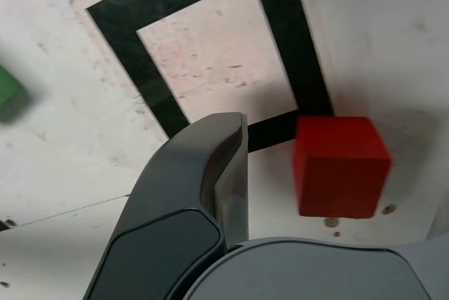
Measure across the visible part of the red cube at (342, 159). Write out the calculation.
True span ~ 5.3 cm
Edge pixels: (341, 216), (343, 116)
Span in the image = sqrt((343 - 341)**2 + (216 - 116)**2) = 100 px
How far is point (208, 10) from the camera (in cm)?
14.7
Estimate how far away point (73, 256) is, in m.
0.273
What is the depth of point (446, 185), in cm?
19.7
